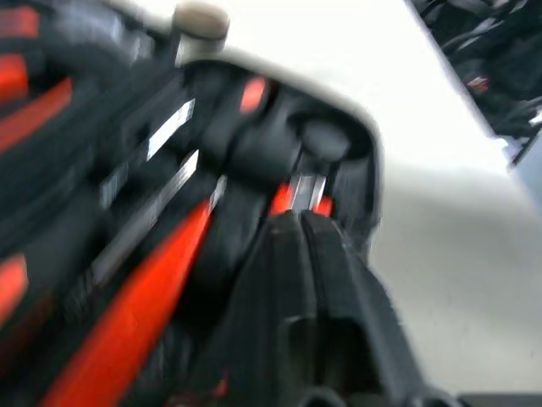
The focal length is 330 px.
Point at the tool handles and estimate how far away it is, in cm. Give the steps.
Location: (126, 323)
Edge pixels: (115, 297), (162, 330)
Size in the image = sqrt((162 - 115)^2 + (330 - 297)^2) = 57 px
Actual size: about 2.0 cm
Distance from the camera = focal length * actual size / size in the image = 330 * 2.0 / 57 = 11.6 cm
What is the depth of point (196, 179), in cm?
15.9
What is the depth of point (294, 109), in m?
0.218
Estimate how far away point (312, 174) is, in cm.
18.3
